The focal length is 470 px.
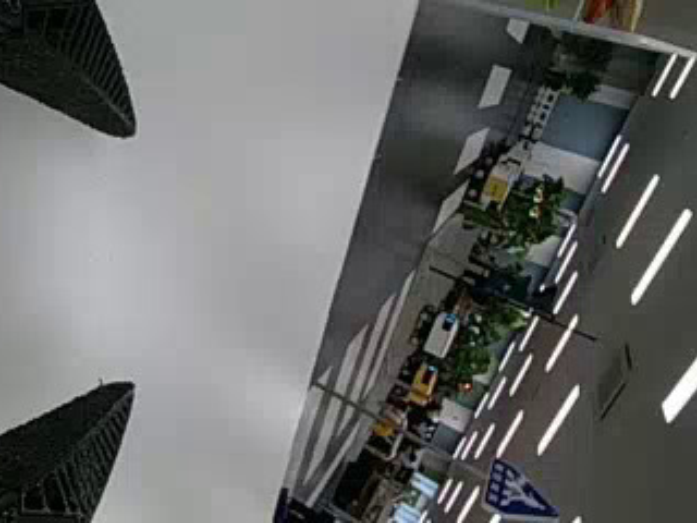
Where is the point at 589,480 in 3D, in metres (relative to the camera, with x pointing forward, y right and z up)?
(4.742, 2.365, -2.158)

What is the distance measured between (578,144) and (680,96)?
2.432 meters

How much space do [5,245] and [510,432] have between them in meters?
9.154

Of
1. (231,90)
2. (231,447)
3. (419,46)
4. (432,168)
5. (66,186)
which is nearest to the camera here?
(66,186)

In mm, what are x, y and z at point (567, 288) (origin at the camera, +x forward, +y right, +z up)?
(9230, 4180, -519)

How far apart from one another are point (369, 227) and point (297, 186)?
3.290 metres

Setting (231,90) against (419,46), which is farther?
(419,46)

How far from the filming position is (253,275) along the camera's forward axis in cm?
42.0

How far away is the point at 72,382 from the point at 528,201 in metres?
9.312

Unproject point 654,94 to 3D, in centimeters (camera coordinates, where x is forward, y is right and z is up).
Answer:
(992.0, 627.7, 343.4)

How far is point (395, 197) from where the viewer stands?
13.303 feet

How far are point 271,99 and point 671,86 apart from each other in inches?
430.44

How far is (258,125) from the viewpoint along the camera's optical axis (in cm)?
33.1

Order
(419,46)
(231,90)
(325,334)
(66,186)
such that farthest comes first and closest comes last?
1. (325,334)
2. (419,46)
3. (231,90)
4. (66,186)

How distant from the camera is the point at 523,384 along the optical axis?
8.947 metres

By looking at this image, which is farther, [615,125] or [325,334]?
[615,125]

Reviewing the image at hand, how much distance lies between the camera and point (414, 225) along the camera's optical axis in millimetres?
5231

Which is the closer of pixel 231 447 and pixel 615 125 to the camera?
pixel 231 447

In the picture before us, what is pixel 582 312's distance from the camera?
301.77 inches

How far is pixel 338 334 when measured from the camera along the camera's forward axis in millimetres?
4152

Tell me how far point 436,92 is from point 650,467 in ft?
11.311

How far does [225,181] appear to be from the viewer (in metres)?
0.324

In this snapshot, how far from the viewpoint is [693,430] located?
11.346 ft
